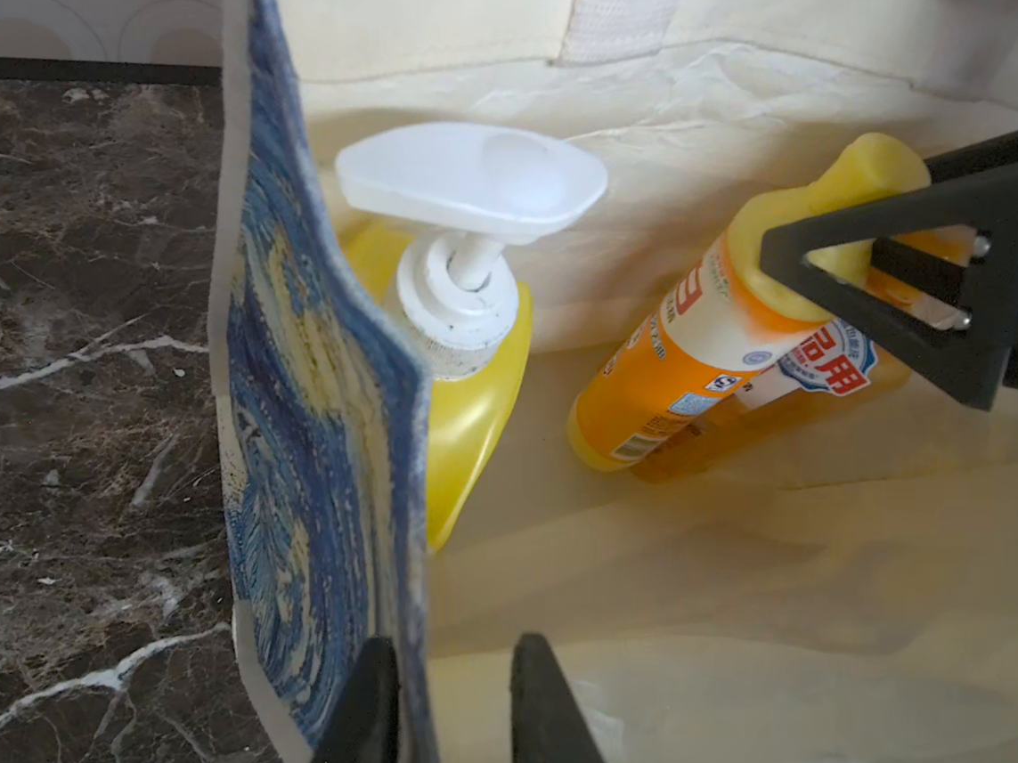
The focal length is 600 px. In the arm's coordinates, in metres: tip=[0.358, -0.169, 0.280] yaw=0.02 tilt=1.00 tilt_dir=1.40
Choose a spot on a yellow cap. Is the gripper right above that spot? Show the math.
Yellow cap: pixel (878, 166)
Going straight down, the gripper lands at: (309, 676)
Offset right in the image ≈ 0.148 m
Offset up in the image ≈ 0.138 m
Image right, in the arm's axes = (cos(yaw), sin(yaw)) = (cos(0.02), sin(0.02)) = (1.000, 0.020)
Image up, in the arm's axes = (-sin(yaw), cos(yaw)) = (-0.020, 1.000)
Move = offset right × image right + offset up × image up = 0.148 × (1.000, 0.020) + 0.138 × (-0.020, 1.000) = (0.145, 0.141) m
Target = tip + move = (0.358, -0.169) + (0.145, 0.141) = (0.503, -0.028) m
Length of the move = √(0.145² + 0.141²) = 0.202 m
Lined up (within 0.02 m)? 0.202 ≥ 0.02, so no
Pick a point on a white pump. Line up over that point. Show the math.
White pump: pixel (503, 185)
Going straight down, the gripper lands at: (309, 676)
Offset right in the image ≈ 0.006 m
Offset up in the image ≈ 0.079 m
Image right, in the arm's axes = (cos(yaw), sin(yaw)) = (cos(0.02), sin(0.02)) = (1.000, 0.020)
Image up, in the arm's axes = (-sin(yaw), cos(yaw)) = (-0.020, 1.000)
Move = offset right × image right + offset up × image up = 0.006 × (1.000, 0.020) + 0.079 × (-0.020, 1.000) = (0.004, 0.079) m
Target = tip + move = (0.358, -0.169) + (0.004, 0.079) = (0.362, -0.090) m
Length of the move = √(0.004² + 0.079²) = 0.079 m
Lined up already (within 0.02 m)? 0.079 ≥ 0.02, so no
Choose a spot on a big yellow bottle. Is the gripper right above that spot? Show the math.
Big yellow bottle: pixel (729, 319)
Going straight down, the gripper lands at: (309, 676)
Offset right in the image ≈ 0.135 m
Offset up in the image ≈ 0.116 m
Image right, in the arm's axes = (cos(yaw), sin(yaw)) = (cos(0.02), sin(0.02)) = (1.000, 0.020)
Image up, in the arm's axes = (-sin(yaw), cos(yaw)) = (-0.020, 1.000)
Move = offset right × image right + offset up × image up = 0.135 × (1.000, 0.020) + 0.116 × (-0.020, 1.000) = (0.133, 0.119) m
Target = tip + move = (0.358, -0.169) + (0.133, 0.119) = (0.491, -0.050) m
Length of the move = √(0.133² + 0.119²) = 0.178 m
Lined up (within 0.02 m)? 0.178 ≥ 0.02, so no
